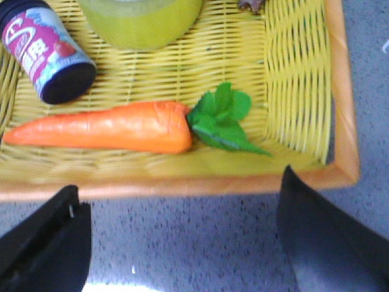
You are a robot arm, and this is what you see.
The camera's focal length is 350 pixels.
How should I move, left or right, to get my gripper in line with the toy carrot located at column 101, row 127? Left
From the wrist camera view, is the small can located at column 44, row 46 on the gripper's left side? Yes
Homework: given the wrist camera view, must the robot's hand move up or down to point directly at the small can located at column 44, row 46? Up
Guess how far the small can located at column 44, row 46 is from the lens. About 261 millimetres
